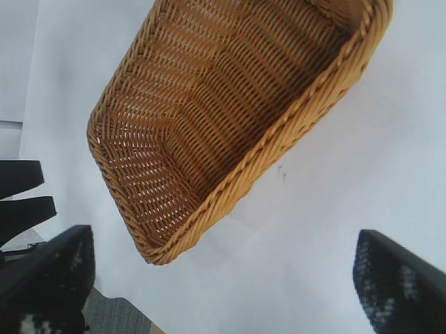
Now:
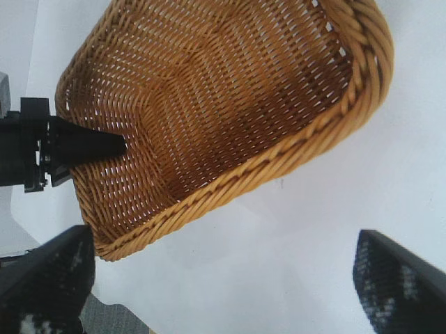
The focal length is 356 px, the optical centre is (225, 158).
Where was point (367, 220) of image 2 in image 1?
[370, 214]
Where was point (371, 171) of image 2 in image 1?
[374, 165]
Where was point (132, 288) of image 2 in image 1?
[134, 282]
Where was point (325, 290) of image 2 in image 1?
[327, 284]
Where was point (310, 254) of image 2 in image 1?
[312, 248]
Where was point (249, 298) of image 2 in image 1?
[250, 292]
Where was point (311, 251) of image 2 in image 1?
[314, 245]
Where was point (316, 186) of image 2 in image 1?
[318, 181]
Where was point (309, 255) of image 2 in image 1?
[311, 250]
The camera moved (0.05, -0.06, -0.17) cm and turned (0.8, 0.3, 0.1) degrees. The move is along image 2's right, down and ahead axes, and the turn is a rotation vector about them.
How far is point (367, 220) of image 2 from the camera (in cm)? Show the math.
Same point in image 1: (370, 214)
Lens distortion: small
Corrected for the turn = (370, 214) rotated by (-0.8, -0.3, -0.1) degrees = (368, 219)
Shift in x = 368 - 367 = 1 px, too small to triangulate
Estimated depth ≈ 28.1 cm
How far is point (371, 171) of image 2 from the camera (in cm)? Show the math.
Same point in image 1: (374, 165)
Lens distortion: small
Corrected for the turn = (374, 165) rotated by (-0.8, -0.3, -0.1) degrees = (372, 170)
Shift in x = 372 - 371 = 1 px, too small to triangulate
Estimated depth ≈ 28.2 cm
